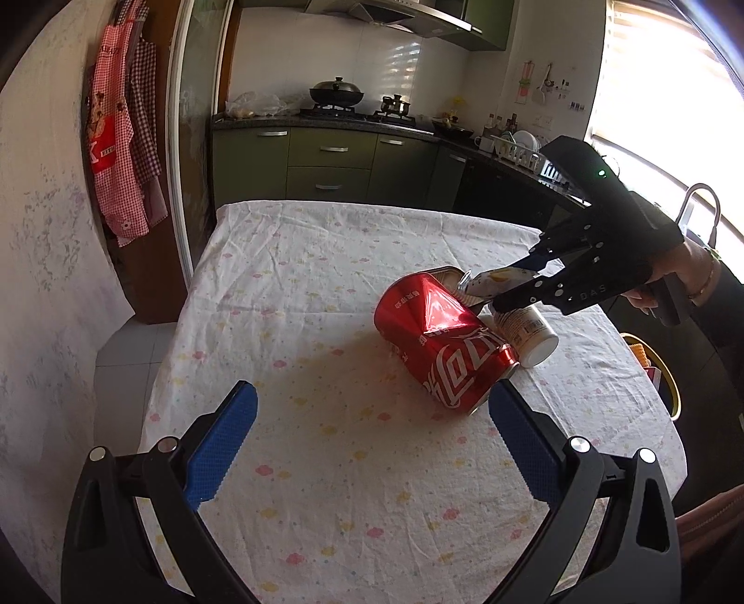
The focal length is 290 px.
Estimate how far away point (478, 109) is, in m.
1.586
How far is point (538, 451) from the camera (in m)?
0.068
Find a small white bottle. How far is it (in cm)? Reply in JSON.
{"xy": [523, 328], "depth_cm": 23.5}
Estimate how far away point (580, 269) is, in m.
0.167
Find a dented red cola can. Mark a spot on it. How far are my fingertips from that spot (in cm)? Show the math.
Where the fingertips would meet: at (368, 380), depth ~ 13.1 cm
Dented red cola can: at (445, 347), depth ~ 18.0 cm
Ahead = object depth - fingertip depth = 18.0 - 13.1 = 4.9 cm
Right of the fingertips ~ 5.0 cm
Down from the fingertips ~ -0.8 cm
Total distance = sqrt(ahead**2 + right**2 + down**2) = sqrt(4.9**2 + 5.0**2 + (-0.8)**2) = 7.0 cm
